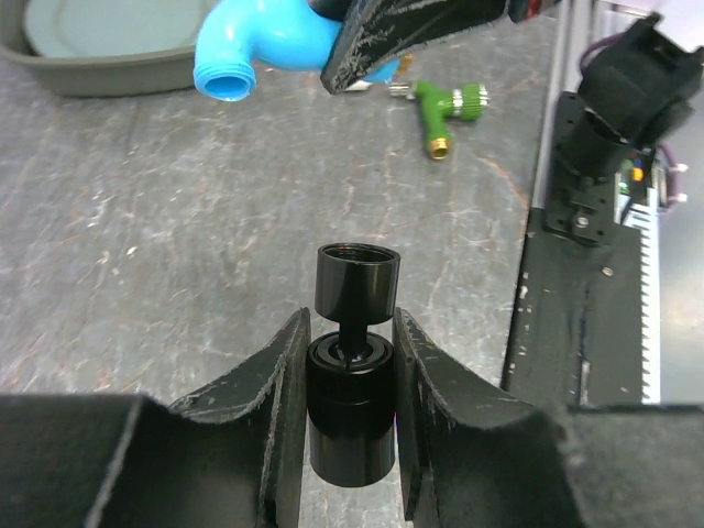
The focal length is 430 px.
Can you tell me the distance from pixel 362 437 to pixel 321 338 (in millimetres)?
32

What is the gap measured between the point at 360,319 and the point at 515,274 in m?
0.326

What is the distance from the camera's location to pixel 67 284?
1.239ft

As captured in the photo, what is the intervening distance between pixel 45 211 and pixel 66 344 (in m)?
0.140

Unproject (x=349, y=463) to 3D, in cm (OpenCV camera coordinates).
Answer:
(-0.3, 5.7, 12.3)

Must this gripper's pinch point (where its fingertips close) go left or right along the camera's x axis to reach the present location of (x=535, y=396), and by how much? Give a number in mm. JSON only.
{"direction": "right", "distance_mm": 149}

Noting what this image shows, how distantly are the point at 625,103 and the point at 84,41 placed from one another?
550mm

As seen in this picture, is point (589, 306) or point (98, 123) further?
point (98, 123)

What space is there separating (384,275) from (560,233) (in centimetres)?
36.5

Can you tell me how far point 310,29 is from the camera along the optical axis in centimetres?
15.8

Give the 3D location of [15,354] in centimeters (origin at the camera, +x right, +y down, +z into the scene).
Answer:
(-28.0, 7.3, 34.9)

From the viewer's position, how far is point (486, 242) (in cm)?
42.2

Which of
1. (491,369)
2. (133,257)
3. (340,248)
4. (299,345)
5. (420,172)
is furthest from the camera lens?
(420,172)

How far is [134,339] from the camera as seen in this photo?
1.182ft

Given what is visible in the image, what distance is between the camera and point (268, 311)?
1.241ft

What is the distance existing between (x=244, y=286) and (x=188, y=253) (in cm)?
6.4

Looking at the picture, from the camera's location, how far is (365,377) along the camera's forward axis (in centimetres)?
11.6

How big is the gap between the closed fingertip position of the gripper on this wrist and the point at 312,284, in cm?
24.6

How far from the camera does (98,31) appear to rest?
484 mm

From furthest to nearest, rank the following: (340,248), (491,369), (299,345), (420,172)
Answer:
(420,172) > (491,369) > (340,248) > (299,345)

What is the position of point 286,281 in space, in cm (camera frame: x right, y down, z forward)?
(-6.5, 1.4, 39.1)

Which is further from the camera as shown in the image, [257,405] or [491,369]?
[491,369]

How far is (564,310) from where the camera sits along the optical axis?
1.288 ft

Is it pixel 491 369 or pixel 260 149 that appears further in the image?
pixel 260 149

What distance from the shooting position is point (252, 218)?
1.371ft

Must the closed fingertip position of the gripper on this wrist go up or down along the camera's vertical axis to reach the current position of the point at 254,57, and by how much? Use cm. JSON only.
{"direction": "up", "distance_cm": 9.3}

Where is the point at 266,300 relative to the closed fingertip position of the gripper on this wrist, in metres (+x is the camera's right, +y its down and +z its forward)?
(-0.079, 0.013, 0.233)
